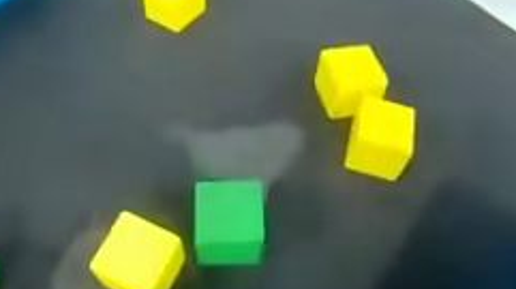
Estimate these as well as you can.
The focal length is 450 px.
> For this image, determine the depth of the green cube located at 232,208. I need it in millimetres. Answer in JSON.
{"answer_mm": 194}
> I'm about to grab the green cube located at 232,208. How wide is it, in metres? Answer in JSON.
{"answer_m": 0.029}
